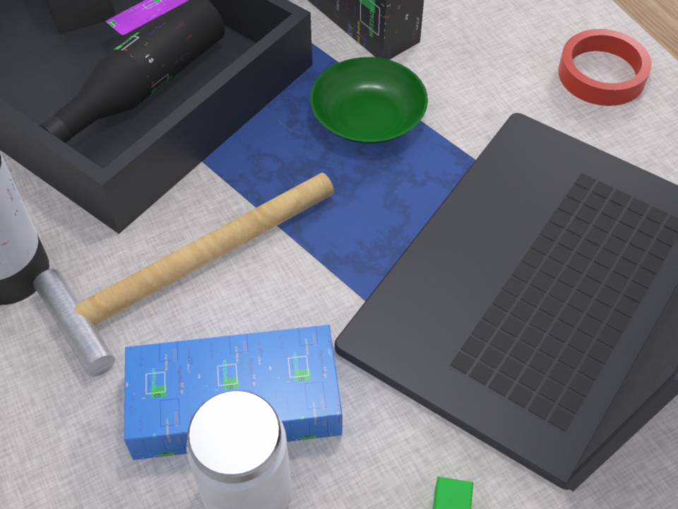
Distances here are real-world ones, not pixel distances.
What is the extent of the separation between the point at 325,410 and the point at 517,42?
52.9cm

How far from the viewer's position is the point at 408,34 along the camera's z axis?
1.024 metres

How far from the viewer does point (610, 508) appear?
734mm

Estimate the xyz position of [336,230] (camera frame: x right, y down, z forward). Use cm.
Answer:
(-0.2, -2.4, 89.4)

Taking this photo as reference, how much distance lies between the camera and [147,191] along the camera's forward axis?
89.3cm

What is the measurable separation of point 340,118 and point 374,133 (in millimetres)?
42

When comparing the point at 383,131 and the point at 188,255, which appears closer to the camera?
the point at 188,255

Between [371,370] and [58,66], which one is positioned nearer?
[371,370]

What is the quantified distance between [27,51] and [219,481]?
2.025 feet

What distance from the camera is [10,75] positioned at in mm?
1014

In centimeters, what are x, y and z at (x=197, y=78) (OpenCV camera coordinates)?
(-15.7, -19.4, 101.1)

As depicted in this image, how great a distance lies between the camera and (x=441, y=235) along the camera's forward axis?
87.6cm

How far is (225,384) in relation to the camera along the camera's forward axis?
753 mm

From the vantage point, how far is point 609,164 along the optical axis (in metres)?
0.927

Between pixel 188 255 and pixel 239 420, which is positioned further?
pixel 188 255

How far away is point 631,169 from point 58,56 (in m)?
0.636

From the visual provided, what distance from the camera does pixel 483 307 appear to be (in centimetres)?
82.9
